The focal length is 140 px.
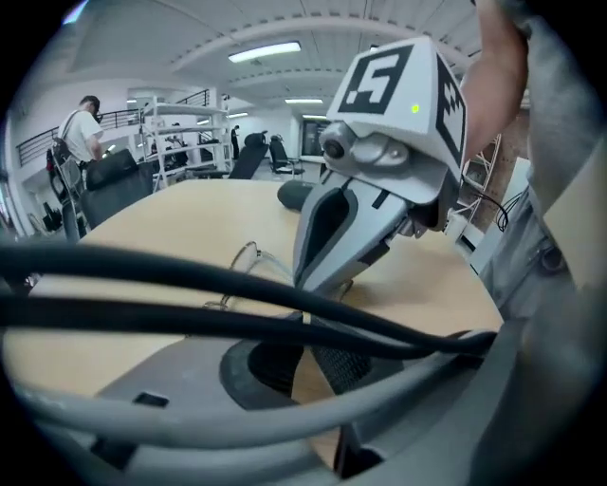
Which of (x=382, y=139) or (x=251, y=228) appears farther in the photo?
(x=251, y=228)

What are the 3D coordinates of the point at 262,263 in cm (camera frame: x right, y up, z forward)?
(-5.8, -2.8, 18.2)

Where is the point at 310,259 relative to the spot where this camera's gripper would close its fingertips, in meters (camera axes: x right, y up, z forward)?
(-0.004, 0.037, 0.021)

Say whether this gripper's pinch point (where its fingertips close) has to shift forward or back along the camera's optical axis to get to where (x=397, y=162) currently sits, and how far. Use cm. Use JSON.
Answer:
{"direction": "back", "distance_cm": 2.1}

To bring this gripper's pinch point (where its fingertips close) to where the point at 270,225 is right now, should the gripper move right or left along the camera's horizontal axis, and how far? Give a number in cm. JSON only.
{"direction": "left", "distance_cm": 7.3}

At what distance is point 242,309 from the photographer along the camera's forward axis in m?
0.130

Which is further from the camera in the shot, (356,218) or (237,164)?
(237,164)

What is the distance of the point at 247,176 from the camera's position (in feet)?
3.990

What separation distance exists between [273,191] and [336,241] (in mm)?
364

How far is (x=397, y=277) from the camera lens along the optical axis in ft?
0.556

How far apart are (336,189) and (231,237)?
0.592 ft

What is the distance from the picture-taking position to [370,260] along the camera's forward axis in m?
0.111

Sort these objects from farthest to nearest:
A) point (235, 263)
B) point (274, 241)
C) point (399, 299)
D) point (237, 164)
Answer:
1. point (237, 164)
2. point (274, 241)
3. point (235, 263)
4. point (399, 299)

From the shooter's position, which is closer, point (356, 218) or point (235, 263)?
point (356, 218)

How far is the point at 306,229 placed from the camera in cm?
13.3

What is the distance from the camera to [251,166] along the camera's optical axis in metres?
1.198

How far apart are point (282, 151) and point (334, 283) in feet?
9.558

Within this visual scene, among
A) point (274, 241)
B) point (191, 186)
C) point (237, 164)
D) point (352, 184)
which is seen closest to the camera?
point (352, 184)

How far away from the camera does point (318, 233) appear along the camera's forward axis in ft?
0.439

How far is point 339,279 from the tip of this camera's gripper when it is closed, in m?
0.030

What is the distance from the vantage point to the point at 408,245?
9.11 inches

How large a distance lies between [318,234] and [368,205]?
0.052m

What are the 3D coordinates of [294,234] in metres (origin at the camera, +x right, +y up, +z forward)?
(-0.020, 0.012, 0.237)

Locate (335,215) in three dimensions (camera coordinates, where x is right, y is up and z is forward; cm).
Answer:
(2.8, 2.6, 13.6)

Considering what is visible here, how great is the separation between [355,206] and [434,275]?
0.182 m

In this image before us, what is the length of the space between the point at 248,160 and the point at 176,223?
1264mm

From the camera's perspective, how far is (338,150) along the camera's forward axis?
0.108 meters
